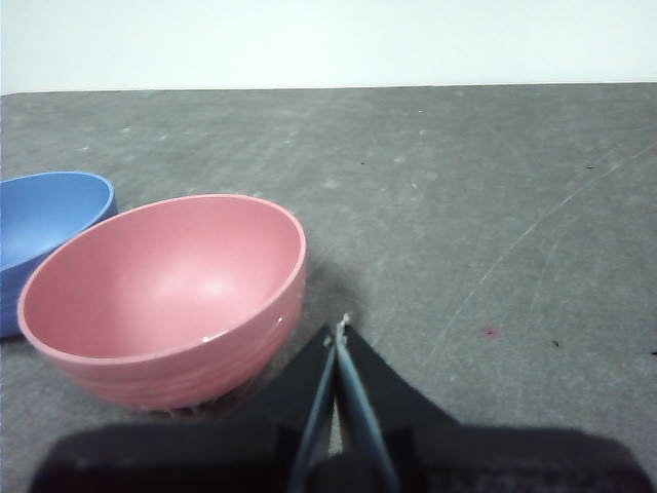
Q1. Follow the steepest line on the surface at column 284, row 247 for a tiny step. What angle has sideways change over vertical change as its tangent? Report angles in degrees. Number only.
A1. 23

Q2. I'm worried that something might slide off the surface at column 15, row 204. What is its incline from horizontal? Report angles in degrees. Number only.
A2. 71

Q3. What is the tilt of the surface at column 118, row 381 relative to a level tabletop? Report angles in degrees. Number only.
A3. 83

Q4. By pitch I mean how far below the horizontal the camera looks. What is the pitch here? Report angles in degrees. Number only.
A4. 34

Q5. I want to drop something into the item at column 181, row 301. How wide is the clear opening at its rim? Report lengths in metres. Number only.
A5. 0.15

